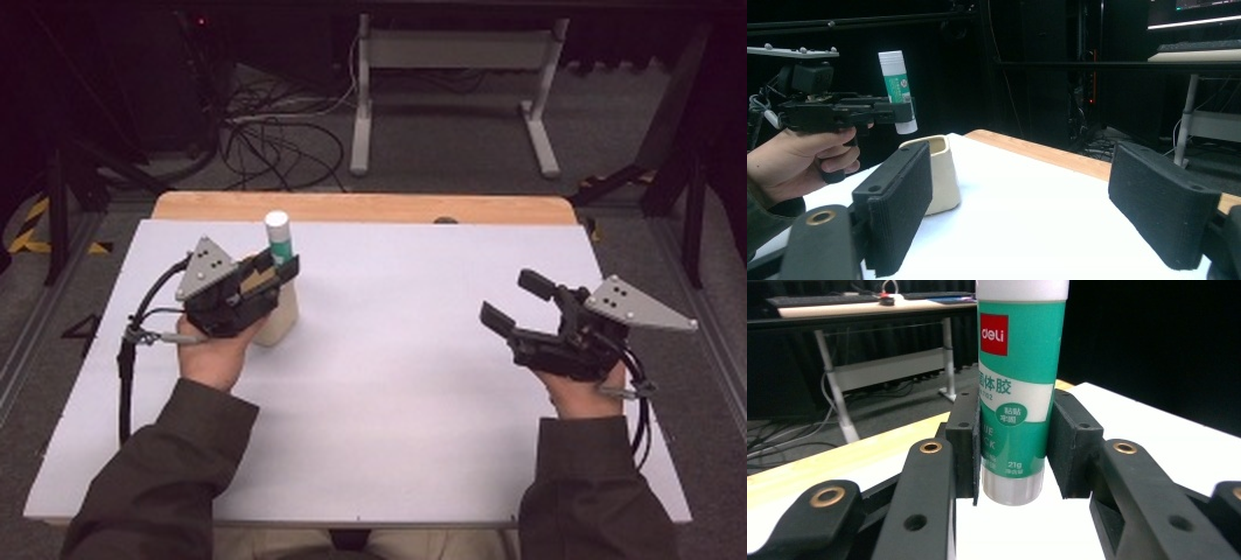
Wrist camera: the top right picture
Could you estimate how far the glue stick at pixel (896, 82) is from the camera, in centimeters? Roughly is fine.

That's 29 centimeters.

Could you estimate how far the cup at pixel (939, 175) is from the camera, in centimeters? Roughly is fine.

That's 39 centimeters.

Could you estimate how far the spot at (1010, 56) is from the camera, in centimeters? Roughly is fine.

That's 144 centimeters.

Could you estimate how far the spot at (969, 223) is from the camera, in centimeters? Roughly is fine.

That's 39 centimeters.

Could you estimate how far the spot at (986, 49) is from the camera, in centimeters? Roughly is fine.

That's 142 centimeters.

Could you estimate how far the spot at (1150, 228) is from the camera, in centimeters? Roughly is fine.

That's 7 centimeters.

